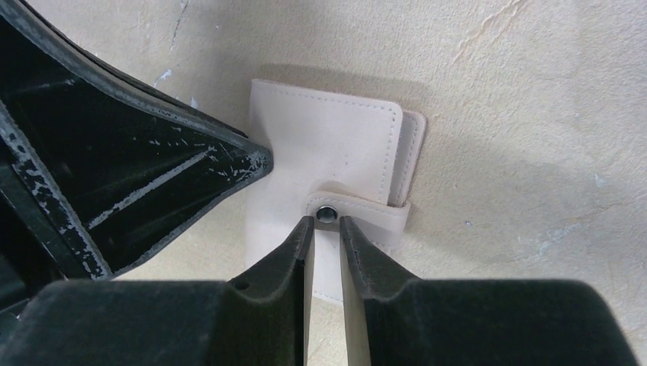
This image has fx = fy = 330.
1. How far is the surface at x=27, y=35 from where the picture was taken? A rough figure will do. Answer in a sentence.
The estimated depth of the surface at x=27, y=35 from the camera is 7cm.
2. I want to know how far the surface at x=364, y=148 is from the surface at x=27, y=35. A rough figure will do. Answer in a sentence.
In the real scene, the surface at x=364, y=148 and the surface at x=27, y=35 are separated by 11cm, point to point.
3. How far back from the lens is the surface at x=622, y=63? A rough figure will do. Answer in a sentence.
The surface at x=622, y=63 has a depth from the camera of 12cm.
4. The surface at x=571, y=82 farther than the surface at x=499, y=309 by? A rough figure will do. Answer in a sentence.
Subtracting the depth of the surface at x=499, y=309 from that of the surface at x=571, y=82 gives 9cm.
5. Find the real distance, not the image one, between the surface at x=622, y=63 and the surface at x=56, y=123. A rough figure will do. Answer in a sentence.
The 3D distance between the surface at x=622, y=63 and the surface at x=56, y=123 comes to 18cm.
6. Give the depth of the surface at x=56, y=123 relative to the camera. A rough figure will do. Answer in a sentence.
The surface at x=56, y=123 has a depth from the camera of 9cm.
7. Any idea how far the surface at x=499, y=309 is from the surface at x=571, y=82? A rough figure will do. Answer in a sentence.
The vector from the surface at x=499, y=309 to the surface at x=571, y=82 has a length of 13cm.
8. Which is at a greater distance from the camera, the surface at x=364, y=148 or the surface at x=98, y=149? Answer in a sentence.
Of the surface at x=364, y=148 and the surface at x=98, y=149, the one farther from the camera is the surface at x=364, y=148.
